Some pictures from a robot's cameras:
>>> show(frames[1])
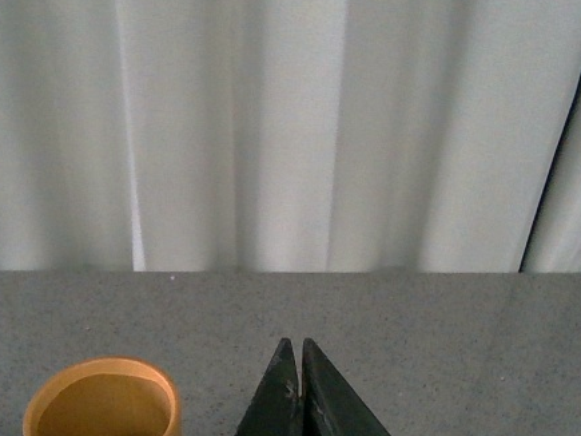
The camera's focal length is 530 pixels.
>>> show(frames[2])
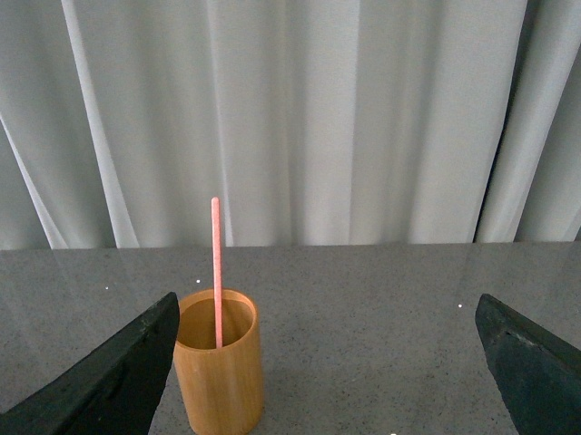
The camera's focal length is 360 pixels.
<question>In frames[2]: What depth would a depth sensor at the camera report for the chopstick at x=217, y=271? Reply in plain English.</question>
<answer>Its depth is about 33.5 centimetres.</answer>
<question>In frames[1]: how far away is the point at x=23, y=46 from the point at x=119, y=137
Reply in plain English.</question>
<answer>Best guess: 12.5 centimetres.</answer>
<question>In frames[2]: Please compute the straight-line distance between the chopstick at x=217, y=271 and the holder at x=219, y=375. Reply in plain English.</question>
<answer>They're about 8.9 centimetres apart.</answer>
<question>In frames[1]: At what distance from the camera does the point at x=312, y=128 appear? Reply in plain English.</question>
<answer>That's 53.5 centimetres.</answer>
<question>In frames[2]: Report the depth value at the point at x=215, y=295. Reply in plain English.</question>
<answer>It's roughly 34.0 centimetres from the lens.</answer>
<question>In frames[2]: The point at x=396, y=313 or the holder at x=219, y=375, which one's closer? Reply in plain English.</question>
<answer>The holder at x=219, y=375 is closer.</answer>
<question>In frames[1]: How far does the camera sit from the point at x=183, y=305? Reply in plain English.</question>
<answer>Roughly 54.8 centimetres from the viewpoint.</answer>
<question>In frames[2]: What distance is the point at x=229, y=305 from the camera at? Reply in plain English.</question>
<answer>35.3 centimetres from the camera.</answer>
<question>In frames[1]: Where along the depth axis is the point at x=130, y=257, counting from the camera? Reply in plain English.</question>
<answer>About 62.0 centimetres from the camera.</answer>
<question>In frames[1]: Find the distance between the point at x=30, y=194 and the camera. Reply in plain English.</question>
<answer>Depth: 54.8 centimetres.</answer>
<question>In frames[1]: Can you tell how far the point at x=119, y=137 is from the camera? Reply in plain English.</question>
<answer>54.7 centimetres, roughly.</answer>
